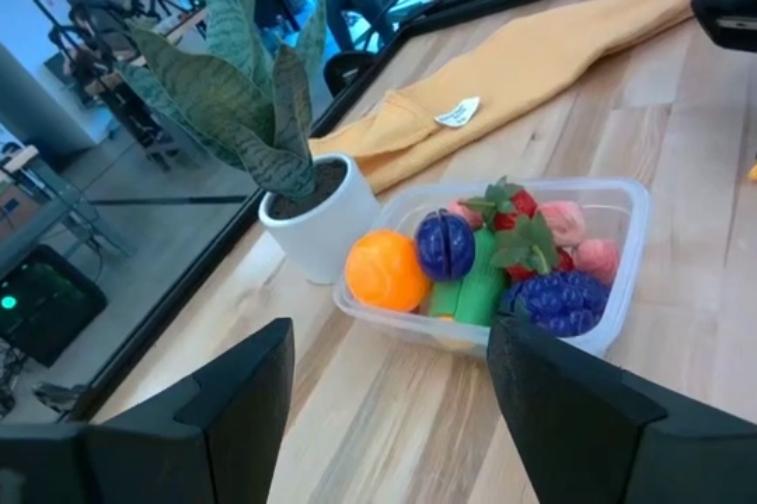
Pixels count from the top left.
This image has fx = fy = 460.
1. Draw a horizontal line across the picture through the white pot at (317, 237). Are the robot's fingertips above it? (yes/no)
No.
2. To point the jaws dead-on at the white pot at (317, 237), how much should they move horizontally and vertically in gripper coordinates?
The in-plane displacement from the gripper axis to the white pot at (317, 237) amounts to 1.3 inches left and 2.1 inches down.
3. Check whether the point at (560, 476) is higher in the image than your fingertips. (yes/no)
No.
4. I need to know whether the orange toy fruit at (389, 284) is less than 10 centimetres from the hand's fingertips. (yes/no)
No
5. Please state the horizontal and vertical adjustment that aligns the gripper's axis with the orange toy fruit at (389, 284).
The alignment correction needed for the orange toy fruit at (389, 284) in the gripper's frame is 0.6 inches right and 2.1 inches down.
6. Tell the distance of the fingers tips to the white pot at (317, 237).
Right now, the white pot at (317, 237) is 10.3 inches from the gripper tips.
